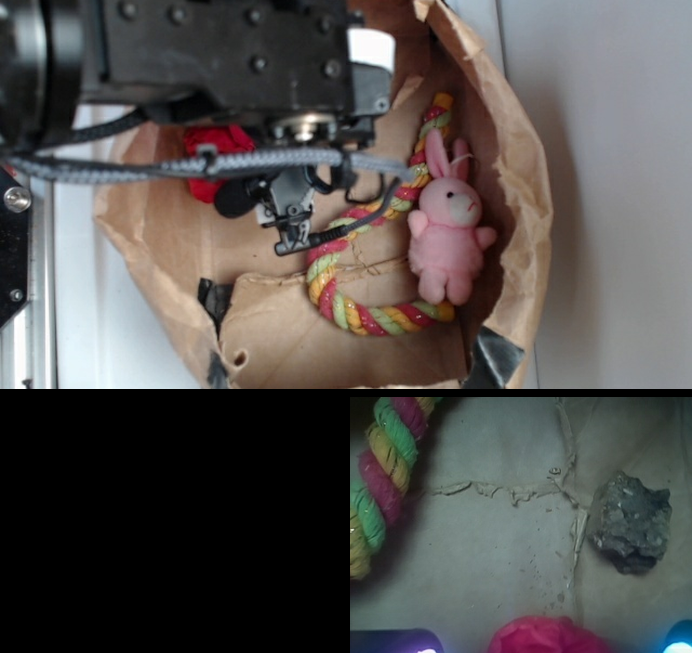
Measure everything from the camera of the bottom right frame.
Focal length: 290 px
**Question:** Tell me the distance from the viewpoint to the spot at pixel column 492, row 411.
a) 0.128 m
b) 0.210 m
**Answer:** a) 0.128 m

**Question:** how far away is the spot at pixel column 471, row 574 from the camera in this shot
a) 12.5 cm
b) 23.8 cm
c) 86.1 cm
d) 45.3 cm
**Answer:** a) 12.5 cm

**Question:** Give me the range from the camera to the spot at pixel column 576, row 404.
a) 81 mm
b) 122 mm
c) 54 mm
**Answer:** b) 122 mm

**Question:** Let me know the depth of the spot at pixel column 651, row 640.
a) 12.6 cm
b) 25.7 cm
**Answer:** a) 12.6 cm

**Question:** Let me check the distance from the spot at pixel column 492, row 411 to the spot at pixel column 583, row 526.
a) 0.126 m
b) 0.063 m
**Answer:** b) 0.063 m

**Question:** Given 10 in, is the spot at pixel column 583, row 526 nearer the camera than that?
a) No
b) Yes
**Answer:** b) Yes

